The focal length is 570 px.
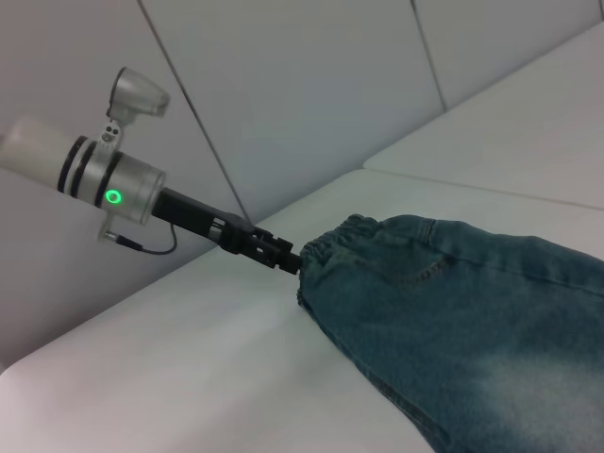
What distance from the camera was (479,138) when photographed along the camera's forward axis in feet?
2.692

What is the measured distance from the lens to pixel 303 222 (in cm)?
81.1

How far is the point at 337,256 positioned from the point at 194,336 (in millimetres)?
181

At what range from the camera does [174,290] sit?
2.569 feet

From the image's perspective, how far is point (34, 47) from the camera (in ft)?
2.276

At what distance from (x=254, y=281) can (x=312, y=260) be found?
0.115 metres

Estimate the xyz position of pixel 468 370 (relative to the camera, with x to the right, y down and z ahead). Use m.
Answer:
(0.113, 0.100, 0.404)

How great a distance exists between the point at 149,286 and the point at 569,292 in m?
0.579

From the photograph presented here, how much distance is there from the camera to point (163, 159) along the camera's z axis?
0.787 meters

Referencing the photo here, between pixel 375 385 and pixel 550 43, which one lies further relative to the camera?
pixel 550 43

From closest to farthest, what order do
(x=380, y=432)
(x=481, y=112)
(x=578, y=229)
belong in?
(x=380, y=432) → (x=578, y=229) → (x=481, y=112)

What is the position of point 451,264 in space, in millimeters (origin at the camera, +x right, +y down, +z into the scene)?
(133, 34, 531)

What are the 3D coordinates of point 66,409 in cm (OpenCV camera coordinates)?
(-25.3, 19.0, 60.6)

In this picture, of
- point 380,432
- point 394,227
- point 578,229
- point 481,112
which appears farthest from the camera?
point 481,112

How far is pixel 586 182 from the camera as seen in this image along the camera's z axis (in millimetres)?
585

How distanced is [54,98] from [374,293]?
471 millimetres

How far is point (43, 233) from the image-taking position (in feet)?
2.461

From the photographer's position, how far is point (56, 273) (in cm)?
77.5

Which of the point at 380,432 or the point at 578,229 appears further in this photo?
the point at 578,229

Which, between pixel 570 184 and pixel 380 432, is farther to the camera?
pixel 570 184

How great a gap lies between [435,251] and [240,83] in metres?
0.403

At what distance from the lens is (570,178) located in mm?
605

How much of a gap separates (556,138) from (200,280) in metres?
0.490
